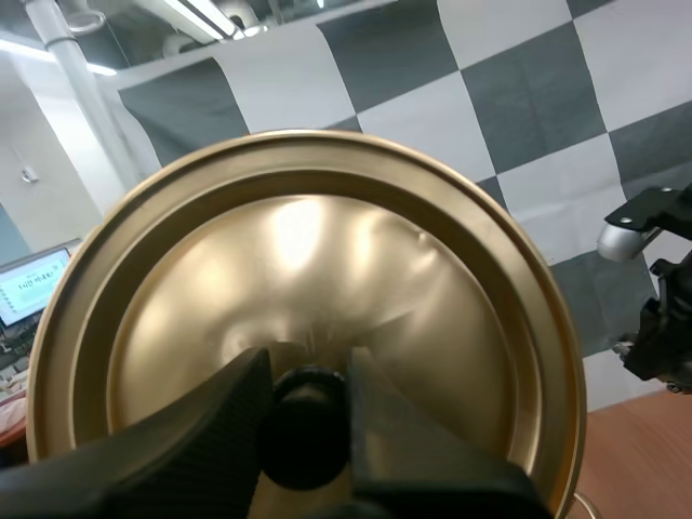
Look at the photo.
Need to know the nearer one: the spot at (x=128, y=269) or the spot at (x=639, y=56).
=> spot at (x=128, y=269)
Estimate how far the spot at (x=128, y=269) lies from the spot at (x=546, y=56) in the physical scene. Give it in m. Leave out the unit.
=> 0.610
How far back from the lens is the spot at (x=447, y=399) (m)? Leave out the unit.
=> 0.144
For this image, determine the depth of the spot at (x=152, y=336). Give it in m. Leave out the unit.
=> 0.149
